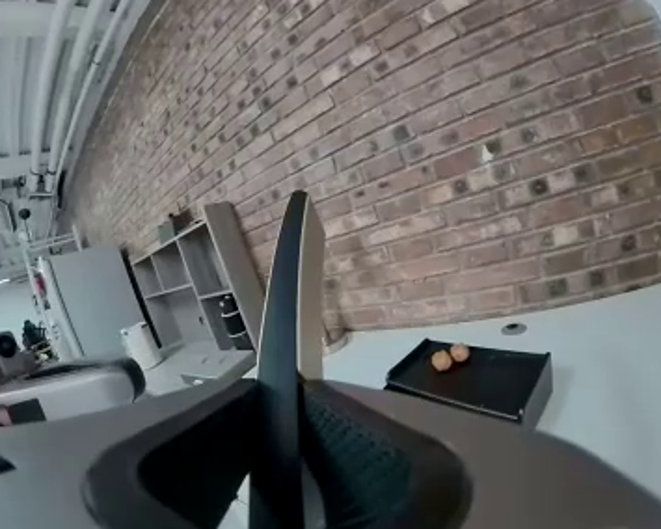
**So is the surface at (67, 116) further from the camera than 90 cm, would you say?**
Yes.

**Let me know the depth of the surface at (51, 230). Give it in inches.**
118.1 in.

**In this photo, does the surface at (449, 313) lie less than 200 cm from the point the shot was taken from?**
Yes.

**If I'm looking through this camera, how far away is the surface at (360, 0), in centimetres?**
59.0 cm.

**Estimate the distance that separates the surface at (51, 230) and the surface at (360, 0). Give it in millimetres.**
4941 mm.

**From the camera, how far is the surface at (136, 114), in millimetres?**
1216 mm.

